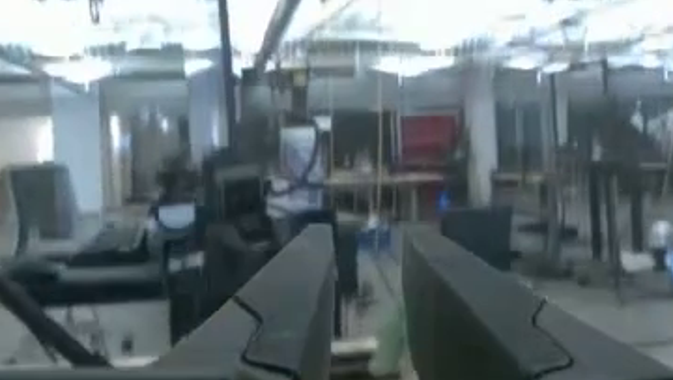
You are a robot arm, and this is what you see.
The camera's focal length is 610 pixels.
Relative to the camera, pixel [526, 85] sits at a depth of 4.19 m.
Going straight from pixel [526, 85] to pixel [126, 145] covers 2.69 m.
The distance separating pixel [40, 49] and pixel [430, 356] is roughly 4.30 m.
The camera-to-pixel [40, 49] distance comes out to 3.81 m.
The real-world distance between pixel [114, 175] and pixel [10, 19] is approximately 1.23 m.
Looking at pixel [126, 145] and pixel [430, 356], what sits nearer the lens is pixel [430, 356].
